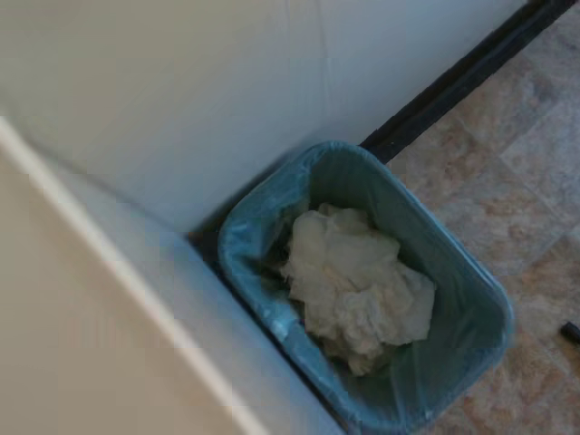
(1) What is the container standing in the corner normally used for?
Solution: Holding rubbish
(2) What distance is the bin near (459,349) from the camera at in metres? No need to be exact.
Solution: 0.76 metres
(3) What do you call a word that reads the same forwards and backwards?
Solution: A palindrome
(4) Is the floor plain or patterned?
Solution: The floor is patterned, with mottled brown and grey tiles.
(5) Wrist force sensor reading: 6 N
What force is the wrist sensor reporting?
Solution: 6 N
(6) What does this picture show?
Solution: It looks down into a lined bin holding crumpled white paper or tissues, standing in a corner on a mottled tiled floor.
